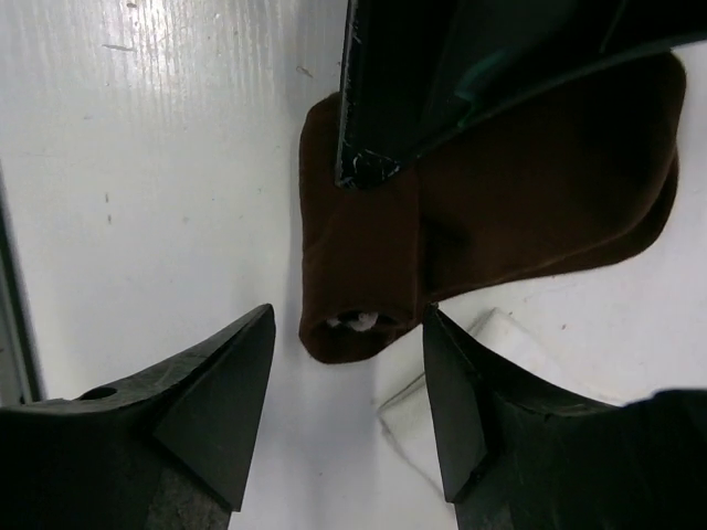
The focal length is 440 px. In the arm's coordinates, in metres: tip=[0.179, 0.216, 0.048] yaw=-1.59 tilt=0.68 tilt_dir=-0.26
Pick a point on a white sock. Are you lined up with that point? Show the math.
White sock: at (408, 423)
Where the gripper would land if it went straight down: (346, 316)
Offset right in the image ≈ 0.035 m
Offset up in the image ≈ -0.071 m
Image right, in the arm's axes = (cos(yaw), sin(yaw)) = (cos(-1.59), sin(-1.59)) = (-0.019, -1.000)
Image up, in the arm's axes = (-sin(yaw), cos(yaw)) = (1.000, -0.019)
Move = offset right × image right + offset up × image up = 0.035 × (-0.019, -1.000) + (-0.071) × (1.000, -0.019) = (-0.072, -0.034) m
New position = tip + move = (0.179, 0.216) + (-0.072, -0.034) = (0.107, 0.182) m
Length of the move = √((-0.072)² + (-0.034)²) = 0.080 m
Lined up (within 0.02 m)? 0.080 ≥ 0.02, so no
